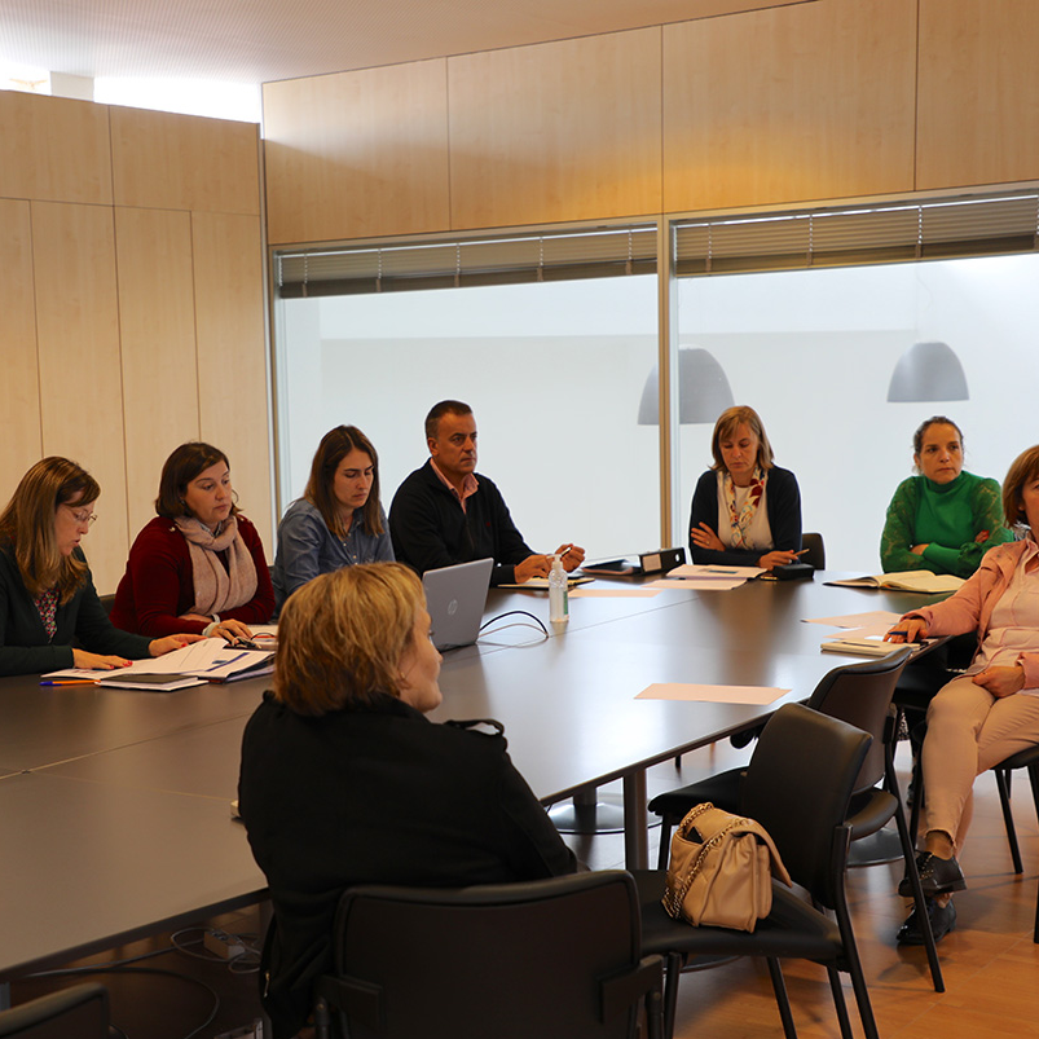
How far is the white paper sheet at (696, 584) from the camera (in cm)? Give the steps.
Opposite edges: (646, 584), (745, 584)
Physical size ~ 37.6 cm
Apparent size = 745 - 646 = 99 px
Focal length ~ 1400 px
Depth = focal length * physical size / apparent size = 1400 * 37.6 / 99 = 531.7 cm
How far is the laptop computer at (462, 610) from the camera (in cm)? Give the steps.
Opposite edges: (457, 564), (457, 647)
Physical size ~ 24.2 cm
Apparent size = 647 - 564 = 83 px
Depth = focal length * physical size / apparent size = 1400 * 24.2 / 83 = 408.2 cm
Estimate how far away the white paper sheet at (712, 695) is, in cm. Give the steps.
Opposite edges: (643, 689), (782, 696)
Physical size ~ 33.5 cm
Apparent size = sqrt((782 - 643)**2 + (696 - 689)**2) = 139 px
Depth = focal length * physical size / apparent size = 1400 * 33.5 / 139 = 337.4 cm
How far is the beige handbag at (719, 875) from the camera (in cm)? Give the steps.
Opposite edges: (710, 802), (710, 926)
Physical size ~ 21.7 cm
Apparent size = 926 - 802 = 124 px
Depth = focal length * physical size / apparent size = 1400 * 21.7 / 124 = 245.0 cm
